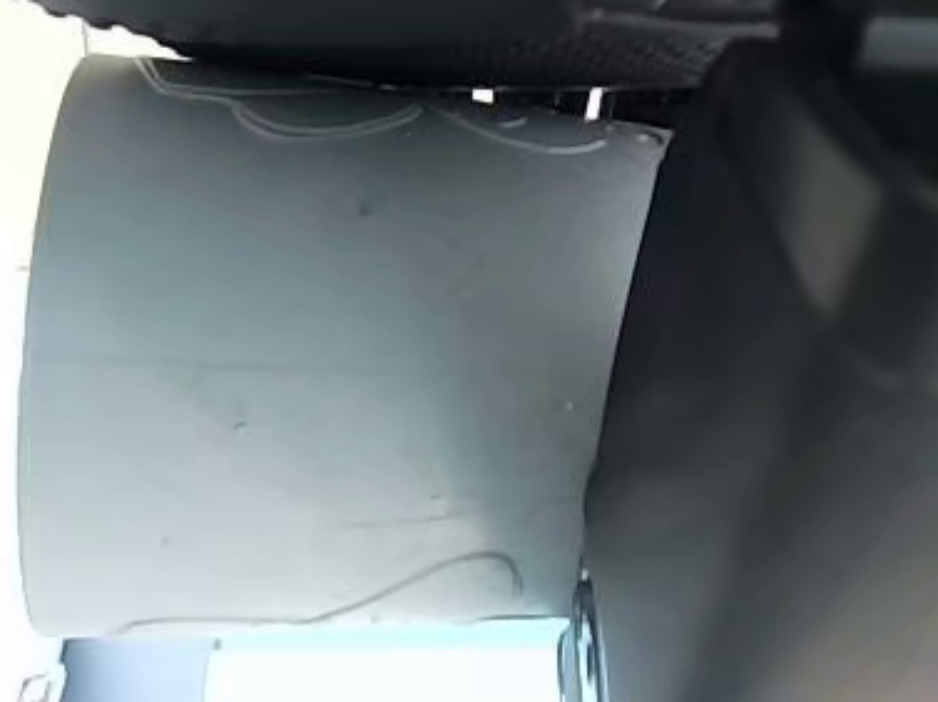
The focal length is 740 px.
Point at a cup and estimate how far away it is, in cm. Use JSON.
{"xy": [304, 384], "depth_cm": 6.7}
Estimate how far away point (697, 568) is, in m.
0.06
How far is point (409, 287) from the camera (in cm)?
6.9
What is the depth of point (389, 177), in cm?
7.2
